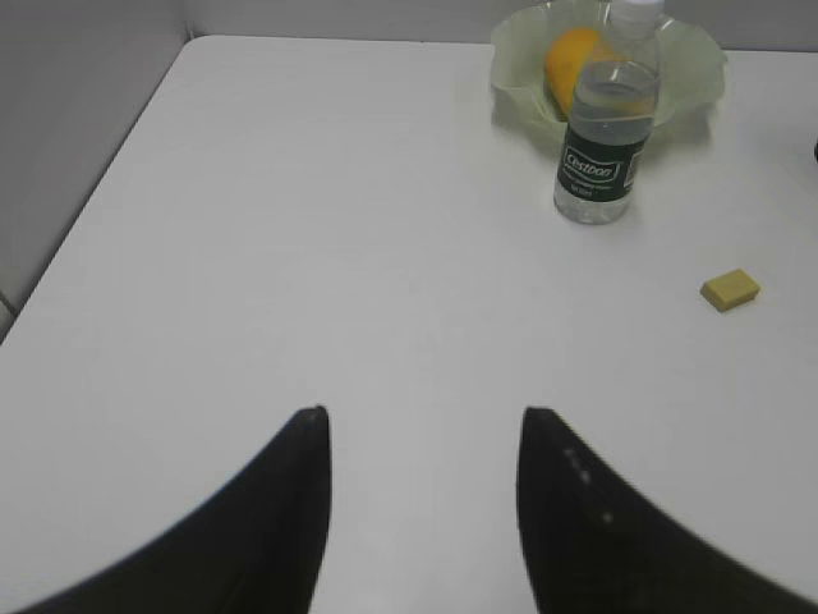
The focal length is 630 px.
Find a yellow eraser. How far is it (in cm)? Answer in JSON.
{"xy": [729, 291], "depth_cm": 43.4}
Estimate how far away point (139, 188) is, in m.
0.531
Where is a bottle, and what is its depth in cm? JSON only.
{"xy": [617, 83], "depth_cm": 41.7}
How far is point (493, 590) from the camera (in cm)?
32.0
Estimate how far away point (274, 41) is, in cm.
69.3
